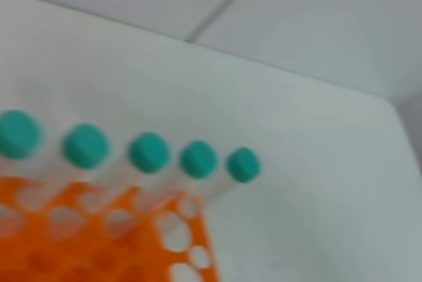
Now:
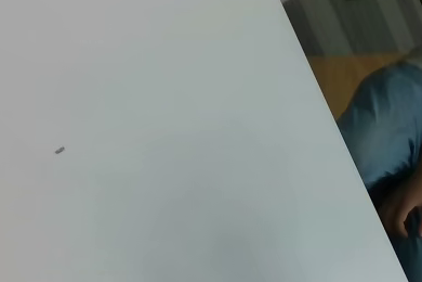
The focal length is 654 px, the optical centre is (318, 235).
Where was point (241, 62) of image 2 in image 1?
[391, 217]
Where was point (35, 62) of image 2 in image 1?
[266, 207]
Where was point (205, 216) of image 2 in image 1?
out of view
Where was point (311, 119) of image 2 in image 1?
out of view
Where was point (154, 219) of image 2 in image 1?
out of view
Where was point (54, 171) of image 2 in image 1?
[271, 277]
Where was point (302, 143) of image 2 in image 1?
out of view
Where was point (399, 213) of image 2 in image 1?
out of view
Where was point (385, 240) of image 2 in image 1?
out of view
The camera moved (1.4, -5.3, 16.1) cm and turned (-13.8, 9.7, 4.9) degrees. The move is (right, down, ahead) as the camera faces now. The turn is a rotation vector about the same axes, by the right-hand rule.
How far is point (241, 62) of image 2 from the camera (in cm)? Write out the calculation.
In image 1: (391, 217)
Lens distortion: small
Corrected for the turn = (391, 217) rotated by (13.8, -9.7, -4.9) degrees = (271, 54)
Parallax in x = 271 - 241 = 30 px
Pixels from centre = 271 - 318 = -47 px
Depth = (focal length × move right - pixels from centre × move ahead) / parallax = (654 × 1.4 - (-47) × 16.1) / 30 = (915.6 - (-756.7)) / 30 = 1672.3 / 30 = 55.7 cm
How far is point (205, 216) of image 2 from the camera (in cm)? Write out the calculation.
In image 1: out of view, so can't triangulate
Depth by eye ≈ 45.5 cm
